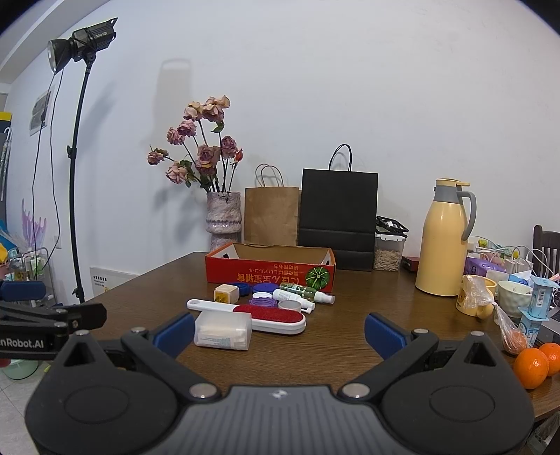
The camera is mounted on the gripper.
How far into the scene is pixel (369,299), counting from the camera?
A. 39 inches
B. 23 inches
C. 14 inches
=> B
How far into the scene is pixel (230,237), counting from the camera?
A. 7 inches
B. 12 inches
C. 37 inches
D. 21 inches
=> C
How far into the scene is pixel (156,112), counting from the camera?
A. 21 inches
B. 39 inches
=> B
How far into the scene is pixel (315,183), counting from the camera?
A. 59 inches
B. 33 inches
=> B
